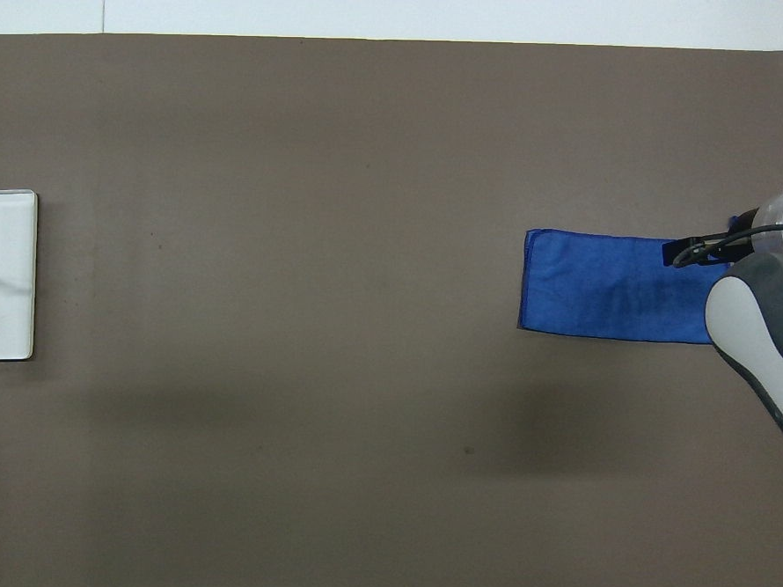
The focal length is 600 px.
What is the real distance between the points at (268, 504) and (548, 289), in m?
0.494
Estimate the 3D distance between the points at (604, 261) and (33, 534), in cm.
87.6
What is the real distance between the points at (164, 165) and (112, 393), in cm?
33.6
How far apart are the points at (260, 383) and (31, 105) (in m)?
0.532
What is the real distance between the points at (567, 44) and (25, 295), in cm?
86.2
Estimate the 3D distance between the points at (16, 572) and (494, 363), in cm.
71.4
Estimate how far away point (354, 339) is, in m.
0.846
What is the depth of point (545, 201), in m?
0.869
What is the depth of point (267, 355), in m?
0.847
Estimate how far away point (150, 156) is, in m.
0.875
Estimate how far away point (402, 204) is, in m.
0.870
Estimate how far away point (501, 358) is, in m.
0.844
